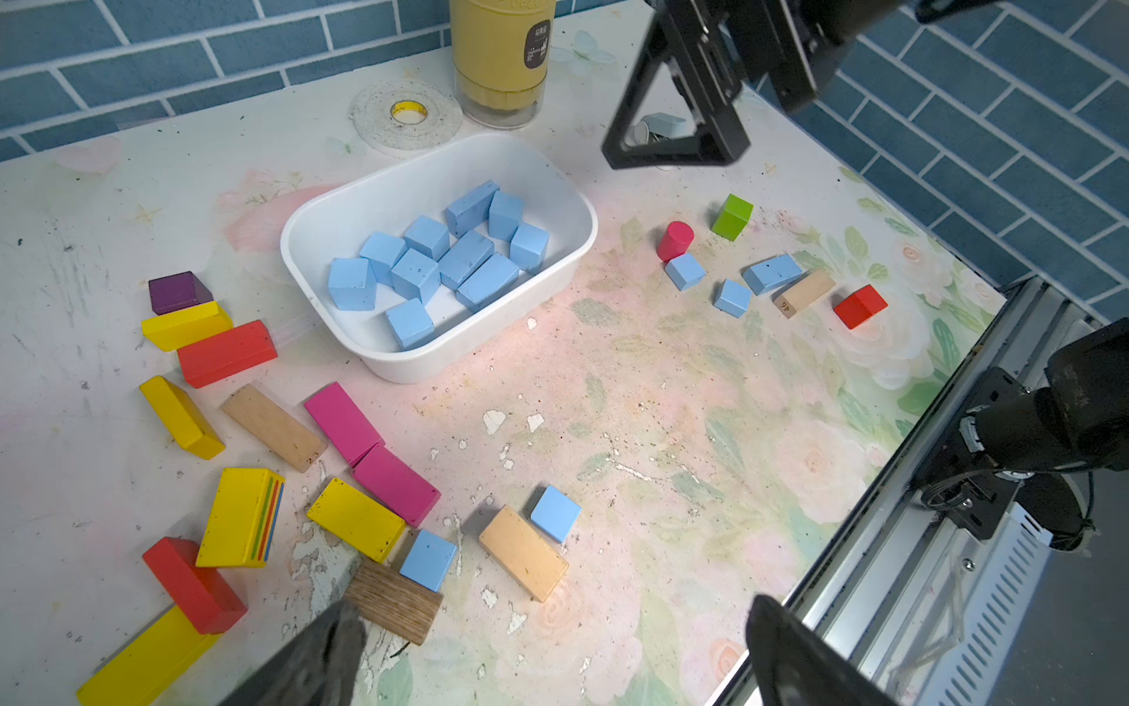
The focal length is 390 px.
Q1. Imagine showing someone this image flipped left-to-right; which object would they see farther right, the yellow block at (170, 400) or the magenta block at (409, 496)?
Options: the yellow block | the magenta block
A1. the yellow block

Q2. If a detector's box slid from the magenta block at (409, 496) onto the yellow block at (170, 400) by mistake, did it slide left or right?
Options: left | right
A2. left

